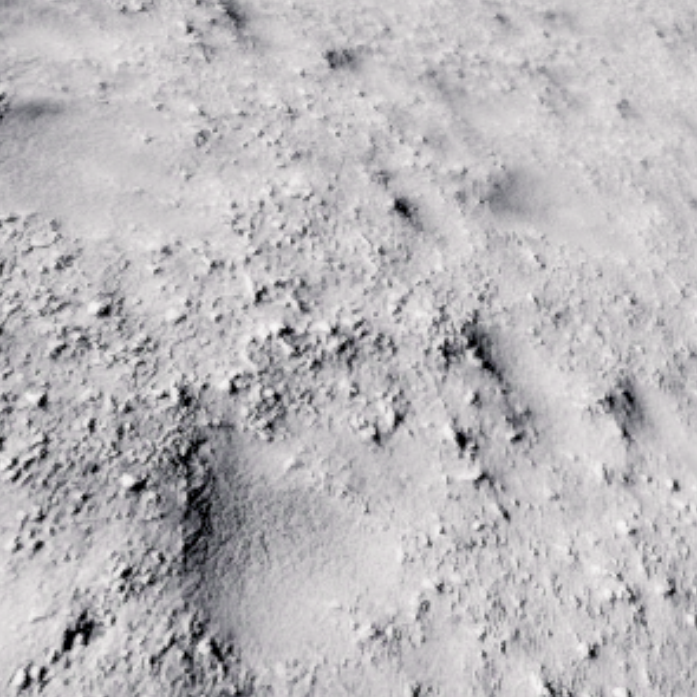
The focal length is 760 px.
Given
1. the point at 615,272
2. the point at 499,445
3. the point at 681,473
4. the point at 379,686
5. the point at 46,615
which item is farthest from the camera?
the point at 615,272

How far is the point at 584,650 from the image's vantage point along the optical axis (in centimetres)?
320

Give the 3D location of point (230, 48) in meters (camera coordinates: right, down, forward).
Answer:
(-0.93, -2.36, 6.33)

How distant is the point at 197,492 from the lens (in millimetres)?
3031

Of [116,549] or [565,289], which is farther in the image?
[565,289]

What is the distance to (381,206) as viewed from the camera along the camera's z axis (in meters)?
5.40

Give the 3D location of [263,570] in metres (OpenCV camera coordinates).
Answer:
(-0.33, 0.87, 2.88)

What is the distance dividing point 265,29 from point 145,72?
186cm

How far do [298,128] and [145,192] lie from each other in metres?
1.74

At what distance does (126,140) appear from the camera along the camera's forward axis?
4.70 meters

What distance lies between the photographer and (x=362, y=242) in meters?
4.94

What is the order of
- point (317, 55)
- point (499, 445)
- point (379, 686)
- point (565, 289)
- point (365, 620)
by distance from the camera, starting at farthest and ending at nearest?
point (317, 55) → point (565, 289) → point (499, 445) → point (365, 620) → point (379, 686)

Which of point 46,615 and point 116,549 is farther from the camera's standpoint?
point 116,549

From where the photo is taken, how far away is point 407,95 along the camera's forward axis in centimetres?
717

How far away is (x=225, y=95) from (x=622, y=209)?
387 cm

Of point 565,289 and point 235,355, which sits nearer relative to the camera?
point 235,355

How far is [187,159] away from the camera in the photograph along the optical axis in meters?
4.83

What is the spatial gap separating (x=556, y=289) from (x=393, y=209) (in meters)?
1.33

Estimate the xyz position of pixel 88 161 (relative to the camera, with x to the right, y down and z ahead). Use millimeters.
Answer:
(-1443, -1016, 4388)

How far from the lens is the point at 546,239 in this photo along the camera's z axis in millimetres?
6117

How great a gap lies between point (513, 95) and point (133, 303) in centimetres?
603

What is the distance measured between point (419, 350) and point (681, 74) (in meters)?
9.22

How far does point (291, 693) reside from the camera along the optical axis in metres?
2.56
